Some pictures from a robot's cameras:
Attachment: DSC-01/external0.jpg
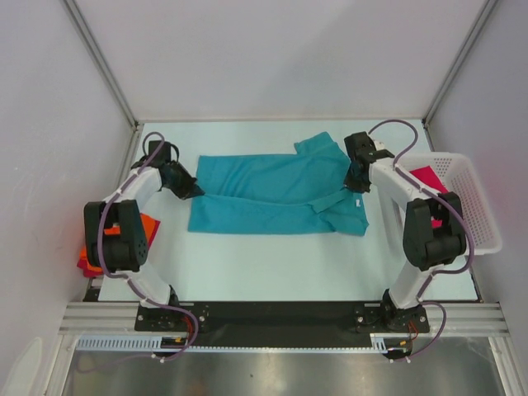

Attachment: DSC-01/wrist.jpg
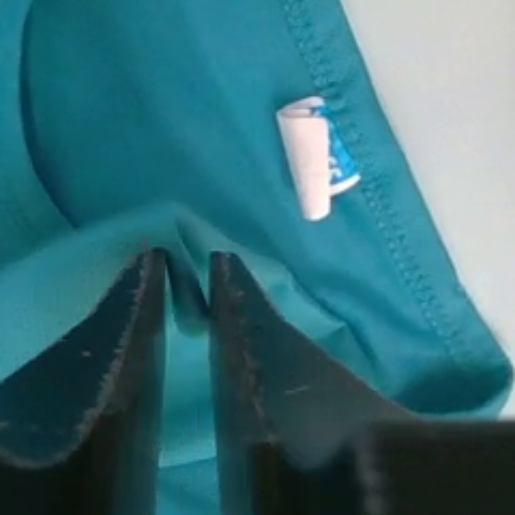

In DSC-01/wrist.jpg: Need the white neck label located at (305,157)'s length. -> 26 mm
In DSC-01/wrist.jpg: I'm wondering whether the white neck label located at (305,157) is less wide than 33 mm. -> yes
